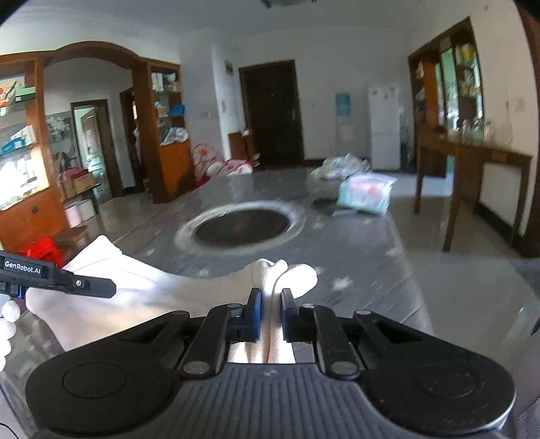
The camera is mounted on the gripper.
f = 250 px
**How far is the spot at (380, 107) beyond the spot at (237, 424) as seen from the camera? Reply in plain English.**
Estimated 3.21m.

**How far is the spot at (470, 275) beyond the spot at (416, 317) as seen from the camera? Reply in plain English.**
Estimated 0.94m.

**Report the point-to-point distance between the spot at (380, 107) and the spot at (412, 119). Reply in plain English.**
Just about 0.79m.

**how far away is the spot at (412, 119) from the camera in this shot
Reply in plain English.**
I'd say 3.48m.

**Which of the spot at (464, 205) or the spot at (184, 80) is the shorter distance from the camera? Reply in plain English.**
The spot at (464, 205) is nearer the lens.

